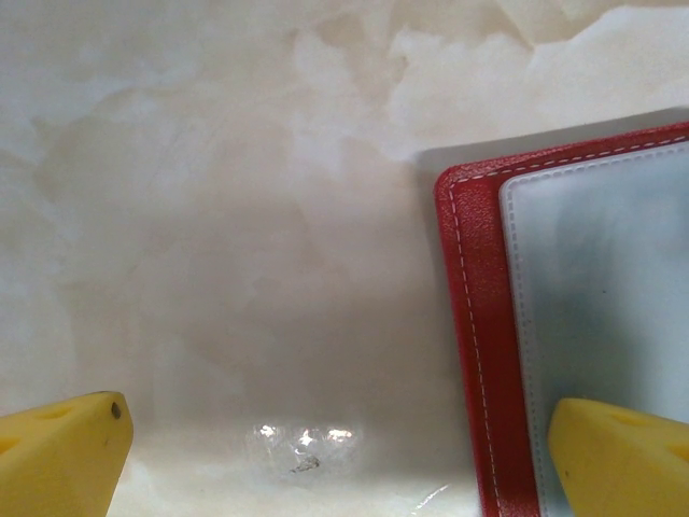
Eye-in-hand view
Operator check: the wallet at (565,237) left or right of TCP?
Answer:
right
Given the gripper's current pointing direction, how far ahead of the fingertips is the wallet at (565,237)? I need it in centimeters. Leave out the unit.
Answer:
1.4
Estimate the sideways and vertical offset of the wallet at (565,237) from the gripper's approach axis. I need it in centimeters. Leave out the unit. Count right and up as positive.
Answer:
4.8, 3.7
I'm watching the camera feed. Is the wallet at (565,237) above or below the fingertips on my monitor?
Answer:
above
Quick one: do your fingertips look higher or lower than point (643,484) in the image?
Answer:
higher
